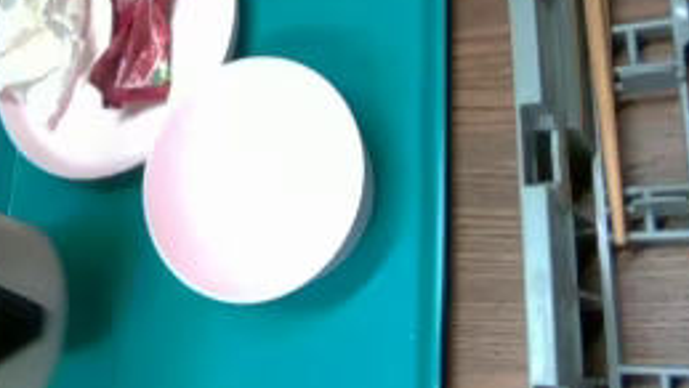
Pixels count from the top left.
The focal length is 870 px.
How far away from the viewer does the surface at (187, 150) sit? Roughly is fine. 45 cm.
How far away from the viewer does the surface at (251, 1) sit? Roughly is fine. 49 cm.
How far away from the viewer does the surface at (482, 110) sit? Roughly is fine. 43 cm.
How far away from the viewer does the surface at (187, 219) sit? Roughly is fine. 44 cm.
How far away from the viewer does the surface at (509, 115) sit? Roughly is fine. 42 cm.
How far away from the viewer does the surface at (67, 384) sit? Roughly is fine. 49 cm.
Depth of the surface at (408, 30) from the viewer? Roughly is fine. 45 cm.
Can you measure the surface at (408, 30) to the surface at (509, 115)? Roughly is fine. 7 cm.
